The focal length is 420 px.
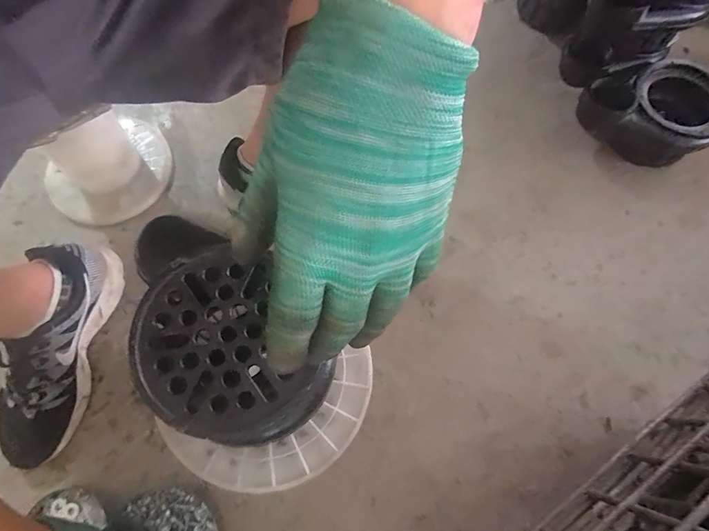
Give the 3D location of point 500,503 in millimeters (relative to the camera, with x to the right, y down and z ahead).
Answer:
(179, 295, 540)

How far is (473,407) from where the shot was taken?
590 mm

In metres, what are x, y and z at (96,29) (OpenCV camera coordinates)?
(-0.205, -0.187, 0.322)

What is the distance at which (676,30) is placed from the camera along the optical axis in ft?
2.223

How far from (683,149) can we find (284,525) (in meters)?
0.750

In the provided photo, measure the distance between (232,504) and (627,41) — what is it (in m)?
0.826

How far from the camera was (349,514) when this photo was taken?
53.6 centimetres

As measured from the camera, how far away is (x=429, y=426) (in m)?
0.582

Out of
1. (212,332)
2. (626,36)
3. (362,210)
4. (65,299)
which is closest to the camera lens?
(362,210)

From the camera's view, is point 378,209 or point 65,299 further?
point 65,299

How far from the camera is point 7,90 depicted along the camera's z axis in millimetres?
316

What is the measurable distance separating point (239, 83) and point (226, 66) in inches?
0.82

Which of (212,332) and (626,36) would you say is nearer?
(212,332)

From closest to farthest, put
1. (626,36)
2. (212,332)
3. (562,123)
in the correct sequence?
(212,332) < (626,36) < (562,123)

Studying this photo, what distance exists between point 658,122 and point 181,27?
0.659 metres

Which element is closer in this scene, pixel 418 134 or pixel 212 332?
pixel 418 134

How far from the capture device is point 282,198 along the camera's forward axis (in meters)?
0.176

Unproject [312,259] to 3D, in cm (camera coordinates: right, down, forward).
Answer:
(-1.8, -0.2, 17.8)

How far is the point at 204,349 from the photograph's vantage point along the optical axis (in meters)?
0.291

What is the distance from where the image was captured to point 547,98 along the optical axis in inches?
30.24

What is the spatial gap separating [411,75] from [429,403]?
51.0 cm

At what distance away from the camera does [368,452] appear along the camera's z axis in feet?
1.863

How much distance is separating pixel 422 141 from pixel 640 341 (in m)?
0.610
